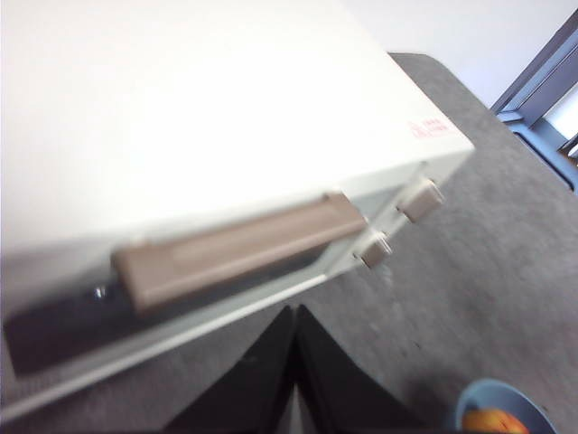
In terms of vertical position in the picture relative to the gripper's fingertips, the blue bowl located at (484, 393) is further down.
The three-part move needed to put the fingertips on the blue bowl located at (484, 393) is 18 centimeters to the right, 22 centimeters down and 20 centimeters forward.
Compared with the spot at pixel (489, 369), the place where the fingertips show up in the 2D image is higher.
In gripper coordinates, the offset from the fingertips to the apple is 17 centimeters to the right, 22 centimeters down and 17 centimeters forward.
